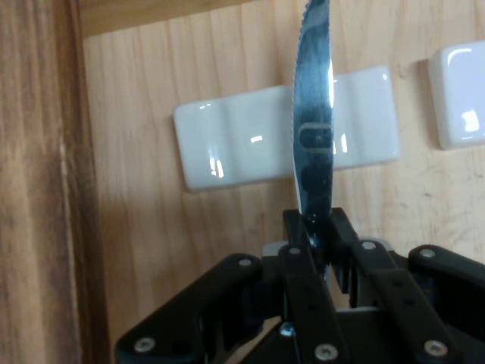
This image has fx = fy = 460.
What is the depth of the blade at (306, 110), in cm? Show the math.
Actual span ≈ 1.5 cm
Opposite edges: (292, 110), (332, 110)
Span in the image = 332 - 292 = 40 px
Distance = focal length · actual span / span in the image = 460 · 1.5 / 40 = 17.2 cm
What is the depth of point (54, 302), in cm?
13.4
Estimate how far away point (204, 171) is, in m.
0.224
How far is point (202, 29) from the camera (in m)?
0.241
